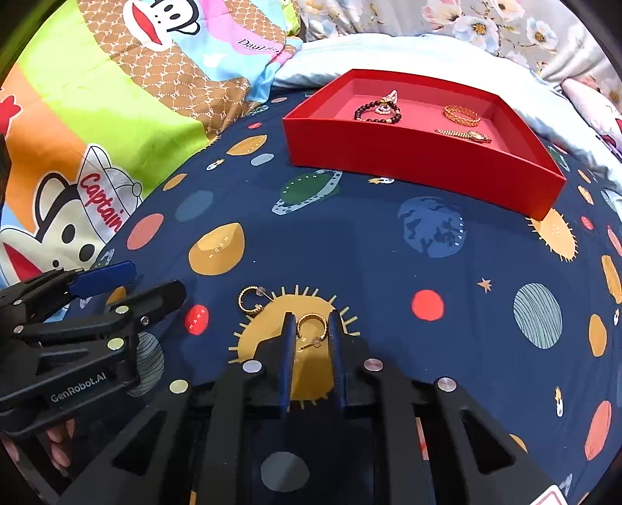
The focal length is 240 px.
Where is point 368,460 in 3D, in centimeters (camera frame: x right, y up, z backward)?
(2.6, -9.4, -8.2)

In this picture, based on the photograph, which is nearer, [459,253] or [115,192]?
[459,253]

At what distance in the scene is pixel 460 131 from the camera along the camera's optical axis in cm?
22.9

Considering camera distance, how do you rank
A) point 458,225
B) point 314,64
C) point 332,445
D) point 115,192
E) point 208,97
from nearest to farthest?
point 332,445, point 458,225, point 115,192, point 208,97, point 314,64

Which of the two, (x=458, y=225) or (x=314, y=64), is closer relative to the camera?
(x=458, y=225)

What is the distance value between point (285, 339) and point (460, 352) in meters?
0.091

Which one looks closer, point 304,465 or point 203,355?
point 304,465

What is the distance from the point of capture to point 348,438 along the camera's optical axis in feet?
0.298

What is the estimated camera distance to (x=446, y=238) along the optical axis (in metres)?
0.144

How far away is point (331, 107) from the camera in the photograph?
251 mm

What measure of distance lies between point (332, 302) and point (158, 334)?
0.118 metres

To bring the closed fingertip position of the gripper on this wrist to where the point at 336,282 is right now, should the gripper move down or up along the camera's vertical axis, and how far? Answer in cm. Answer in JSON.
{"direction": "up", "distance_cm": 2.5}

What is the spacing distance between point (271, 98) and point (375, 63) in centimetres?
22.4

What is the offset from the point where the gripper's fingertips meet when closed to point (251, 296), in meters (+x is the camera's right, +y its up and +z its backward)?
(-0.038, 0.015, -0.013)

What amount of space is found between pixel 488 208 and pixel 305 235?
14.8cm

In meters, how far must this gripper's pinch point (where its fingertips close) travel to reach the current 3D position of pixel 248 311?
0.039

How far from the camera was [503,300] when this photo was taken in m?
0.114

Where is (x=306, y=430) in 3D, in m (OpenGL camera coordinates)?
(-0.003, -0.082, -0.096)

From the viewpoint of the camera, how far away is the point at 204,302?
14.4 centimetres

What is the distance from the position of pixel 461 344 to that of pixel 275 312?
106 millimetres

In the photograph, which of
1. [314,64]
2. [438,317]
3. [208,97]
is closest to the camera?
[438,317]

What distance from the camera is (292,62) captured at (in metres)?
0.408

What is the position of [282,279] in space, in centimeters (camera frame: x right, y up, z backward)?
(-1.8, -1.1, -14.6)

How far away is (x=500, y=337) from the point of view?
10.2 centimetres

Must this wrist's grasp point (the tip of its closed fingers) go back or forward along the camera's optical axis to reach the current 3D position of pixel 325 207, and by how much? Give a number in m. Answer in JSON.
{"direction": "forward", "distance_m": 0.046}

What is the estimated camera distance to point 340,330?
0.337ft

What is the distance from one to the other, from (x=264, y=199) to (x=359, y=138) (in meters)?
0.090
